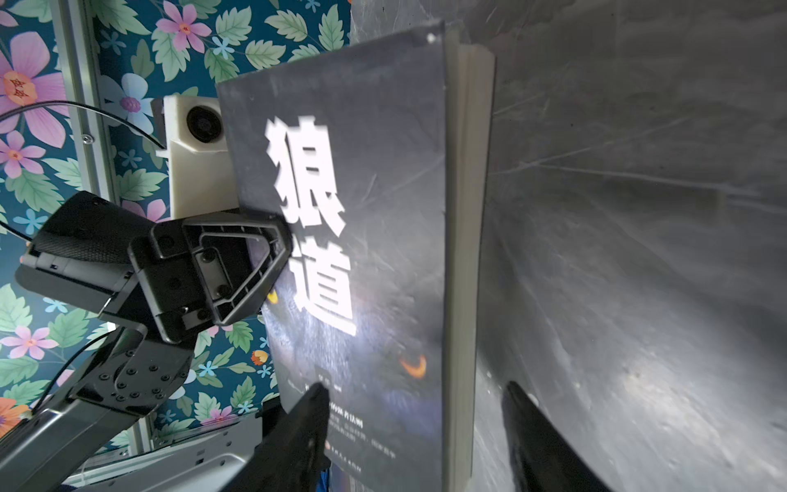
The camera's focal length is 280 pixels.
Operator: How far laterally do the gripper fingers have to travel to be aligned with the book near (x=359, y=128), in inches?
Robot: 0.7 inches to the left
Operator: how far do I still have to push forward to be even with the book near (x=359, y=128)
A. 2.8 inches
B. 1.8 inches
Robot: B
